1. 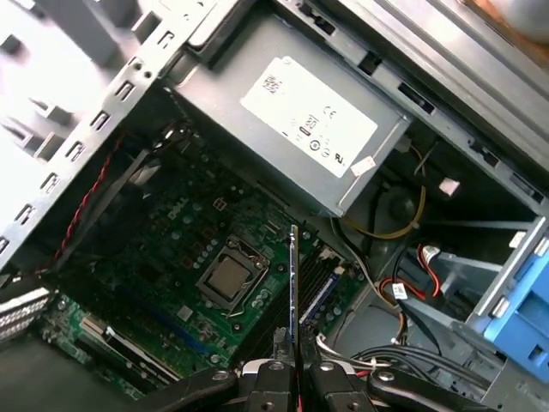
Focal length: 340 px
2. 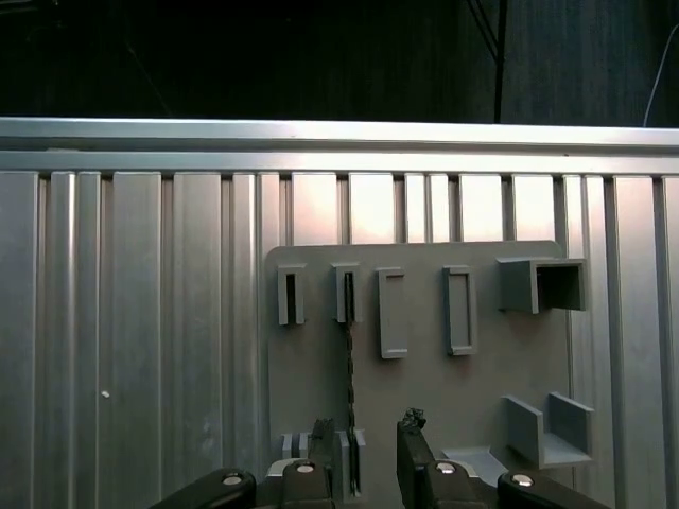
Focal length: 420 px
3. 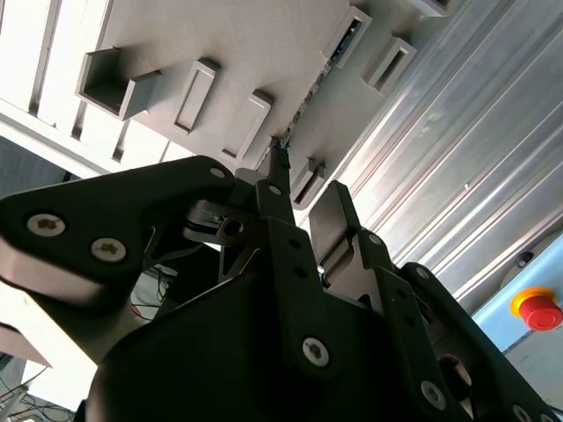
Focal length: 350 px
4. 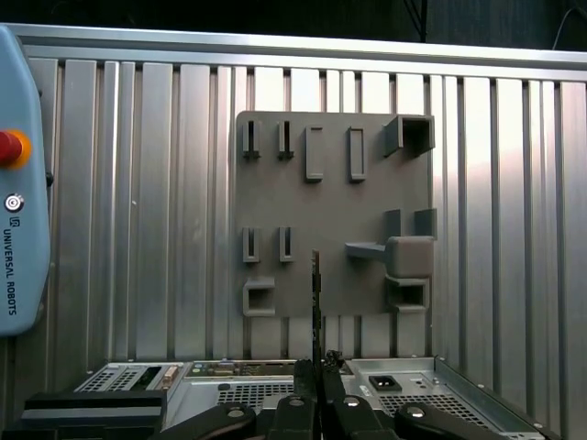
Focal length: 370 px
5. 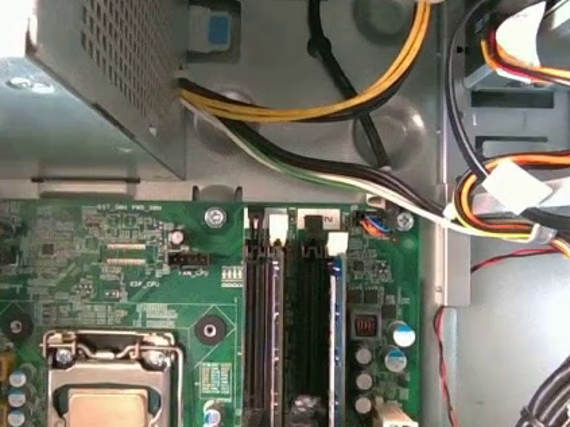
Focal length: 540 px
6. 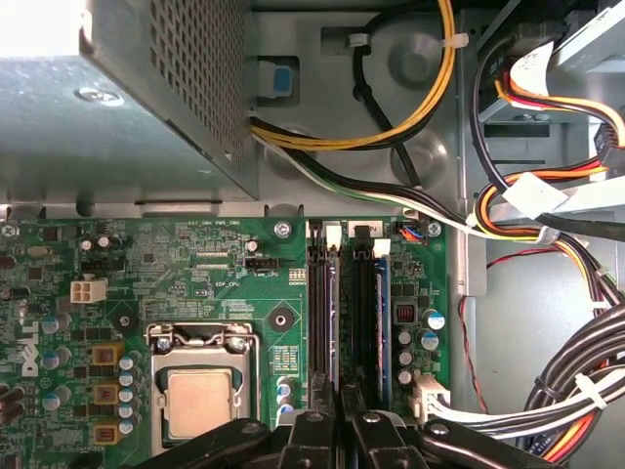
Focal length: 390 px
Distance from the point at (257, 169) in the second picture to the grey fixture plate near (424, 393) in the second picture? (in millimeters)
191 millimetres
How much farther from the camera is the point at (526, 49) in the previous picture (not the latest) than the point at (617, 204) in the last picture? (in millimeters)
57 millimetres
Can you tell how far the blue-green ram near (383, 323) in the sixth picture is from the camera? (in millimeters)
165 millimetres
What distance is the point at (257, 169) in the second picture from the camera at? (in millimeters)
287 millimetres
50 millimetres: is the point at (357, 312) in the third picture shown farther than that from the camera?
Yes
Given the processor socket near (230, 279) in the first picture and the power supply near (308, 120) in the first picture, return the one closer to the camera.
The power supply
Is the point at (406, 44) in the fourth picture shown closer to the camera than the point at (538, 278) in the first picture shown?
No
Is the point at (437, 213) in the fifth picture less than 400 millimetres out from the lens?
Yes
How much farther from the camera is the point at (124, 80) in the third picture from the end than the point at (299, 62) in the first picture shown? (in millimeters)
166 millimetres
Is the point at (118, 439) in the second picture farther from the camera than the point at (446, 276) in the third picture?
No
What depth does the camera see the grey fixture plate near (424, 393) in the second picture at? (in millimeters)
284 millimetres
